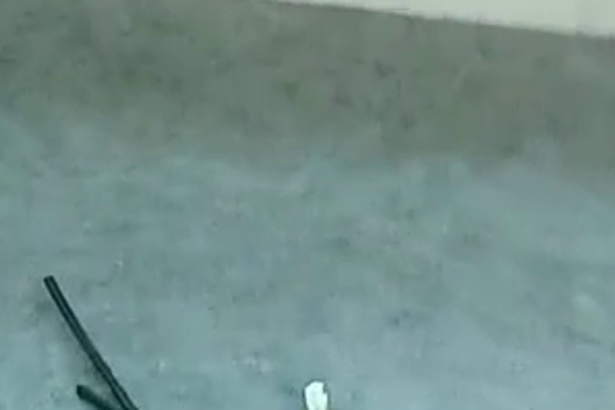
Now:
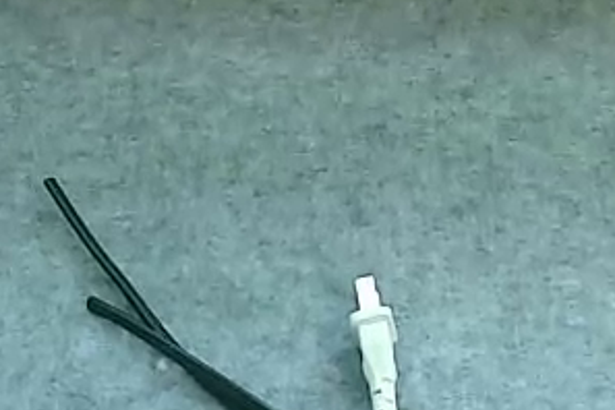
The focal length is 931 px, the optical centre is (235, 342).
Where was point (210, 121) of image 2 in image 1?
[195, 228]
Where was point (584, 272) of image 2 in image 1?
[504, 383]
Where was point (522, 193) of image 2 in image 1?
[459, 309]
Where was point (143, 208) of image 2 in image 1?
[129, 305]
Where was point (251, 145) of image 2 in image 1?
[230, 253]
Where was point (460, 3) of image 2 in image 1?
[418, 128]
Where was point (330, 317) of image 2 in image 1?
out of view
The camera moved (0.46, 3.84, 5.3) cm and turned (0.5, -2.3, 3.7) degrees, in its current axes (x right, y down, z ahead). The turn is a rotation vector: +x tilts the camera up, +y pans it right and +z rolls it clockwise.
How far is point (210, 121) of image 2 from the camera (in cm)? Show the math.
Same point in image 1: (195, 228)
Lens distortion: small
Corrected for the turn = (195, 228) rotated by (-0.5, 2.3, -3.7) degrees = (225, 238)
Parallax in y = 238 − 121 = 117 px
Pixels from centre = 238 − 342 = -104 px
Depth = (focal length × move down − pixels from centre × move ahead) / parallax = (931 × 3.84 − (-104) × 5.3) / 117 = (3575.04 − (-551.2)) / 117 = 4126.24 / 117 = 35.3 cm
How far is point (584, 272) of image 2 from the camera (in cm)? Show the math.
Same point in image 1: (504, 383)
Lens distortion: small
Corrected for the turn = (504, 383) rotated by (-0.5, 2.3, -3.7) degrees = (547, 373)
Parallax in y = 373 − 272 = 101 px
Pixels from centre = 373 − 342 = 31 px
Depth = (focal length × move down − pixels from centre × move ahead) / parallax = (931 × 3.84 − 31 × 5.3) / 101 = (3575.04 − 164.3) / 101 = 3410.74 / 101 = 33.8 cm
